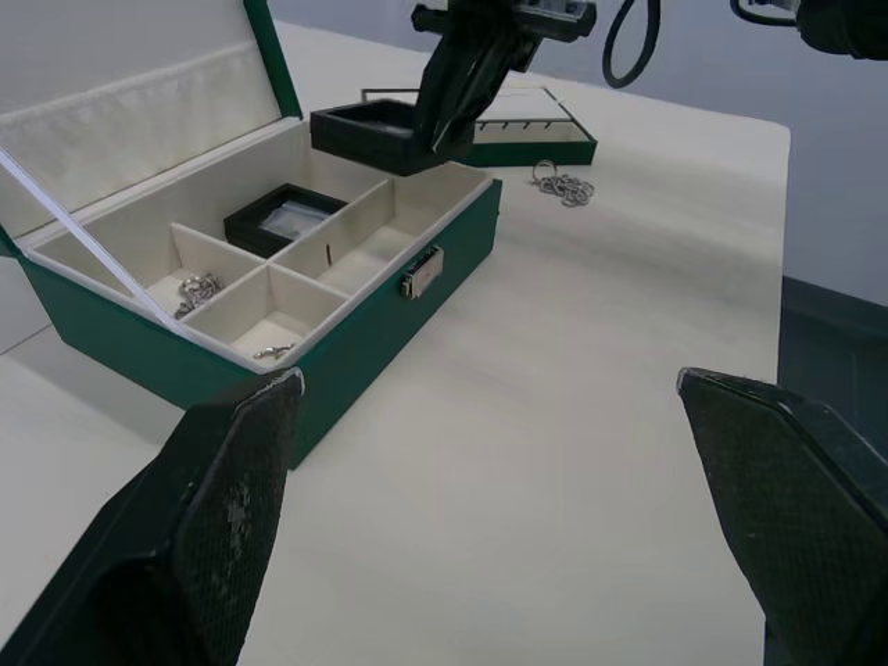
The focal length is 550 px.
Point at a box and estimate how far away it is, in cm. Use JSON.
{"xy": [164, 124], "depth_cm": 33.9}
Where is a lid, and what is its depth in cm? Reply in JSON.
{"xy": [121, 89], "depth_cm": 31.5}
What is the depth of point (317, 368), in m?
0.238
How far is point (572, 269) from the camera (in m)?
0.393
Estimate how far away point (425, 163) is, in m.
0.301
